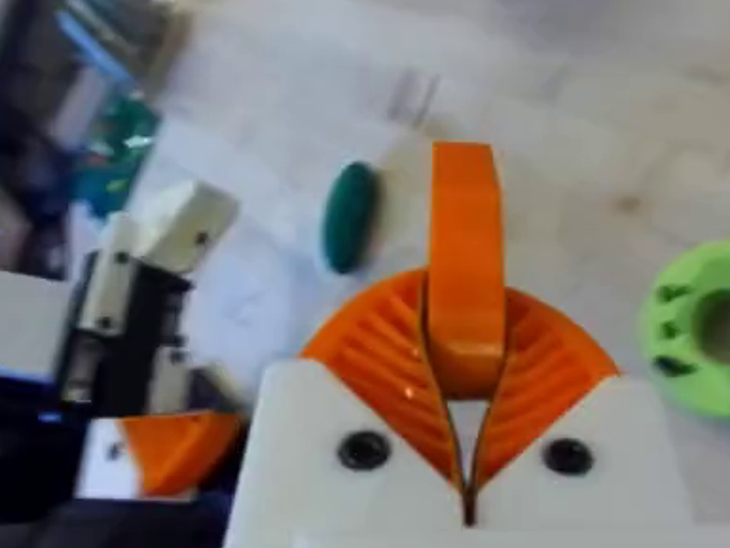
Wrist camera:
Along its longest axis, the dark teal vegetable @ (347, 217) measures 89mm.
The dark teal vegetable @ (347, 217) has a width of 40mm.
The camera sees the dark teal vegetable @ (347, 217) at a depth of 542mm.
